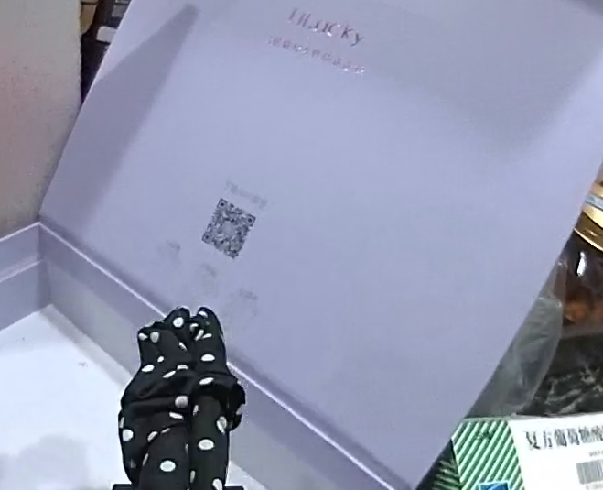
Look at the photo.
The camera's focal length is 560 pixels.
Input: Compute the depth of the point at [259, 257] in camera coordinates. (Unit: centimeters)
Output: Roughly 21.2 centimeters
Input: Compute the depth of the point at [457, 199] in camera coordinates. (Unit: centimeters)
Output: Roughly 18.3 centimeters
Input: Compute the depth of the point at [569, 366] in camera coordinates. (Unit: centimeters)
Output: Roughly 33.8 centimeters
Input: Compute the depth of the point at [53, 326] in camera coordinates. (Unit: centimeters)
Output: Roughly 28.3 centimeters
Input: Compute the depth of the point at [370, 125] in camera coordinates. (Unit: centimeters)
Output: Roughly 19.9 centimeters
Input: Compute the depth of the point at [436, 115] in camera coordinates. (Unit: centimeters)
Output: Roughly 18.9 centimeters
